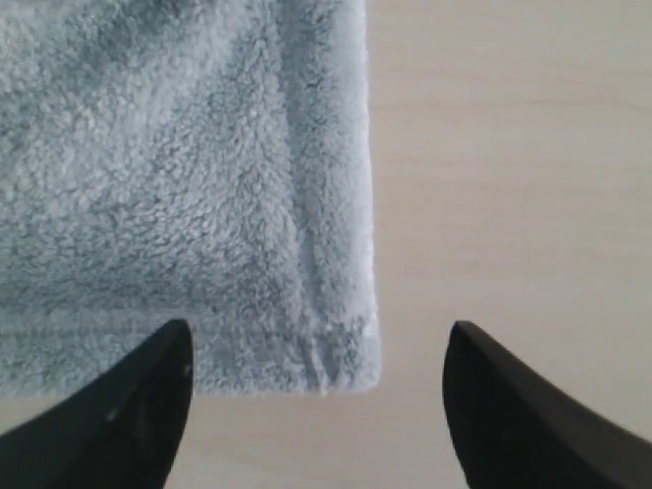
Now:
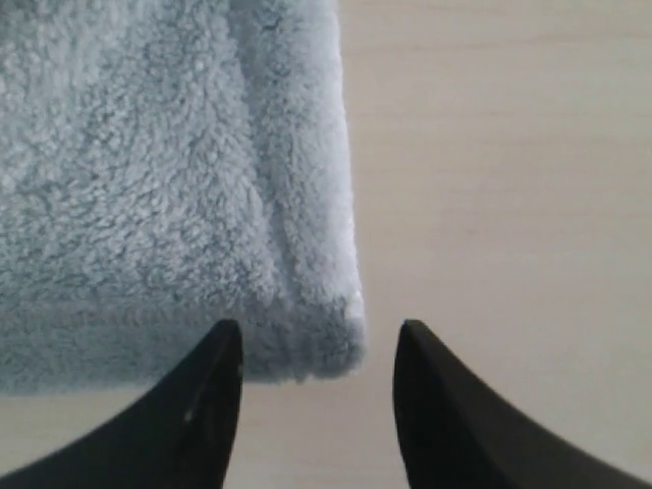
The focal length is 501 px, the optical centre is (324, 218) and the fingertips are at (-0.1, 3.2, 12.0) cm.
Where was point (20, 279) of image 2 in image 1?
[82, 287]
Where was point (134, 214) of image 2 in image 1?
[187, 234]
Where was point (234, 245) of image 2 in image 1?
[270, 265]
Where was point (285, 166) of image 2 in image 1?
[318, 198]
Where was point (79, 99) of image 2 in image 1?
[152, 135]
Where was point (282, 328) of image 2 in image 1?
[306, 343]
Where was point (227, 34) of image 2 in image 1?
[277, 89]
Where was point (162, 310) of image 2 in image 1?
[202, 321]
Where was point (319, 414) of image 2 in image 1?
[337, 426]
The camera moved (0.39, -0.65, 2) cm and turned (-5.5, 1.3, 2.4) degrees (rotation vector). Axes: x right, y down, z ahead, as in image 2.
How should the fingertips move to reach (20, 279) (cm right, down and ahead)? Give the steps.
Same point in image 1: (82, 287)
Lens distortion: small
With the camera's turn undone = (82, 287) rotated by (5.5, -1.3, -2.4) degrees = (72, 249)
Disparity in x = 72 - 20 = 52 px
Pixels from centre = 72 - 324 = -252 px
Depth = (focal length * move right - pixels from centre * move ahead) / disparity = (501 * 0.39 - (-252) * 2) / 52 = (195.39 - (-504)) / 52 = 699.39 / 52 = 13.4 cm
Right of the camera = (x - centre x) * depth / focal length = (20 - 324) * 13.4 / 501 = -8.1 cm
Down from the camera = (y - centre y) * depth / focal length = (279 - 218) * 13.4 / 501 = 1.6 cm
From the fingertips = (right, down, depth) - fingertips = (-8.1, 1.6, 13.4) - (-0.1, 3.2, 12.0) = (-8.0, -1.6, 1.4) cm
Would closing now pinch that exact spot? no
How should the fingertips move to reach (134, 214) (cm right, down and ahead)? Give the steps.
Same point in image 1: (187, 234)
Lens distortion: small
With the camera's turn undone = (187, 234) rotated by (5.5, -1.3, -2.4) degrees = (174, 192)
Disparity in x = 174 - 134 = 40 px
Pixels from centre = 174 - 324 = -150 px
Depth = (focal length * move right - pixels from centre * move ahead) / disparity = (501 * 0.39 - (-150) * 2) / 40 = (195.39 - (-300)) / 40 = 495.39 / 40 = 12.4 cm
Right of the camera = (x - centre x) * depth / focal length = (134 - 324) * 12.4 / 501 = -4.7 cm
Down from the camera = (y - centre y) * depth / focal length = (214 - 218) * 12.4 / 501 = -0.1 cm
From the fingertips = (right, down, depth) - fingertips = (-4.7, -0.1, 12.4) - (-0.1, 3.2, 12.0) = (-4.6, -3.3, 0.4) cm
Would closing now pinch that exact spot? no
